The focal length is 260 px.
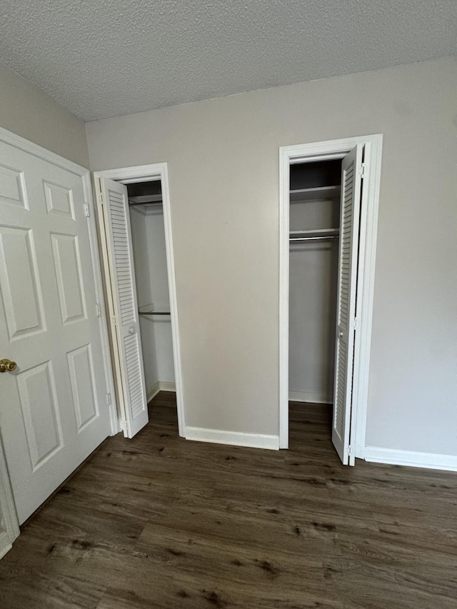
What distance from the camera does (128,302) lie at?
2277mm

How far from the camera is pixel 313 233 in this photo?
236 cm

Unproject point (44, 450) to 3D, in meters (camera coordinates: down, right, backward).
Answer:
(0.93, -1.17, -1.65)

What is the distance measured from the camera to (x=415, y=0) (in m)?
1.15

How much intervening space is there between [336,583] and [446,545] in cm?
64

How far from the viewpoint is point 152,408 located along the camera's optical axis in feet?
9.16

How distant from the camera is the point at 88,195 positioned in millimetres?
2035

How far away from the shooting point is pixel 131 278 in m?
2.33

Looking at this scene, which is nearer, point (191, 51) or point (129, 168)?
point (191, 51)

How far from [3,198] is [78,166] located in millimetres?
693

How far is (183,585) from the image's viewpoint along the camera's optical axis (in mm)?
1202

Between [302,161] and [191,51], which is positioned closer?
[191,51]

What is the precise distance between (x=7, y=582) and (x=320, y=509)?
1.64 m

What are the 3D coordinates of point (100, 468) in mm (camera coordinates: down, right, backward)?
(1230, -960, -1941)

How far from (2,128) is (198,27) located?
1.15 meters

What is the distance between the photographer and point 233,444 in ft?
7.09

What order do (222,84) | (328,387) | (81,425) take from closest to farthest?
(222,84) < (81,425) < (328,387)

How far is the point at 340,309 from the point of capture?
6.31ft

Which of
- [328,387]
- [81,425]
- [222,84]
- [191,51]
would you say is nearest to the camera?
[191,51]

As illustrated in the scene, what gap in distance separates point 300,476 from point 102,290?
207cm

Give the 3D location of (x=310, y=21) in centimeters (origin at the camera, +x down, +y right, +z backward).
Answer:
(-136, 40, -124)

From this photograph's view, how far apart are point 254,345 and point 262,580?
1256mm
